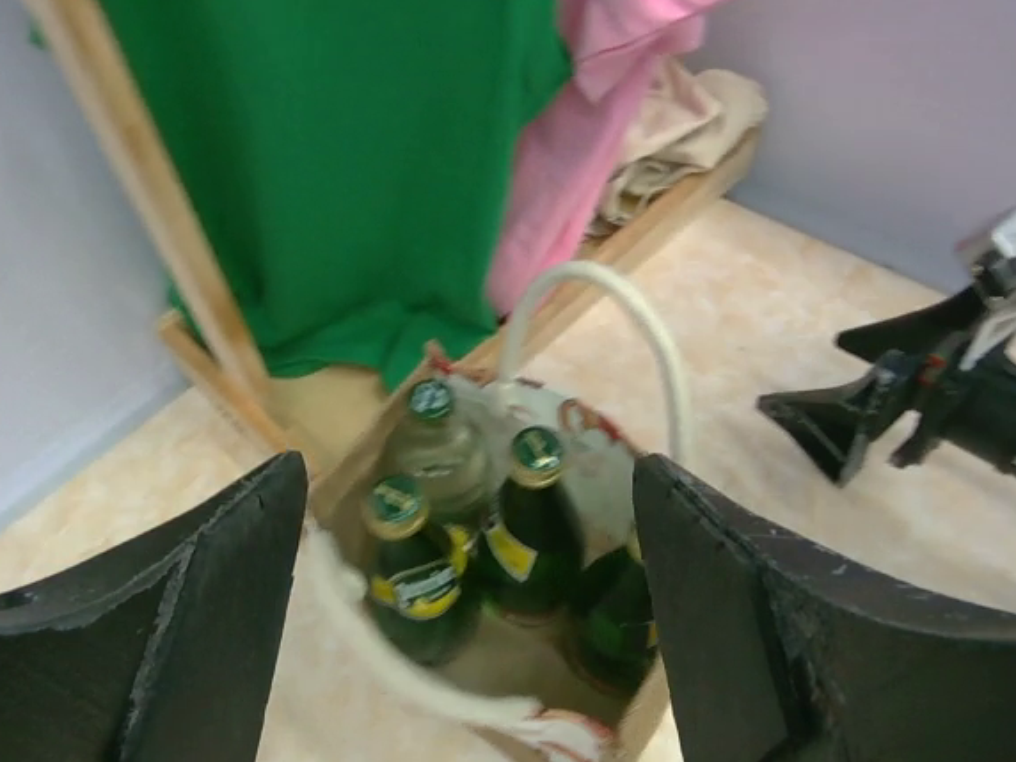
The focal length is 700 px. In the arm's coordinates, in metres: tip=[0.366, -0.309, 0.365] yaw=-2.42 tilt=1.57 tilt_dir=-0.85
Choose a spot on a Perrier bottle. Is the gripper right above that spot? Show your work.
Perrier bottle: at (423, 604)
Where the gripper would land: (505, 707)
Gap right in the image ≈ -0.043 m
Gap up in the image ≈ 0.063 m
Image right, in the arm's axes = (cos(yaw), sin(yaw)) = (cos(-2.42), sin(-2.42)) = (-0.751, -0.661)
Image up, in the arm's axes = (-sin(yaw), cos(yaw)) = (0.661, -0.751)
Move = gap right · image right + gap up · image up = -0.043 · (-0.751, -0.661) + 0.063 · (0.661, -0.751) = (0.074, -0.019) m
Goal = tip + move = (0.366, -0.309) + (0.074, -0.019) = (0.440, -0.328) m
Distance to move = √(0.074² + (-0.019)²) = 0.076 m
Lined up (within 0.02 m)? 0.076 ≥ 0.02, so no
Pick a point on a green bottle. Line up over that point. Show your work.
Green bottle: at (533, 537)
Where the gripper would land: (505, 707)
Gap right in the image ≈ 0.016 m
Gap up in the image ≈ 0.097 m
Image right, in the arm's axes = (cos(yaw), sin(yaw)) = (cos(-2.42), sin(-2.42)) = (-0.751, -0.661)
Image up, in the arm's axes = (-sin(yaw), cos(yaw)) = (0.661, -0.751)
Move = gap right · image right + gap up · image up = 0.016 · (-0.751, -0.661) + 0.097 · (0.661, -0.751) = (0.052, -0.083) m
Goal = tip + move = (0.366, -0.309) + (0.052, -0.083) = (0.418, -0.392) m
Distance to move = √(0.052² + (-0.083)²) = 0.098 m
Lined up to begin with (within 0.02 m)? 0.098 ≥ 0.02, so no
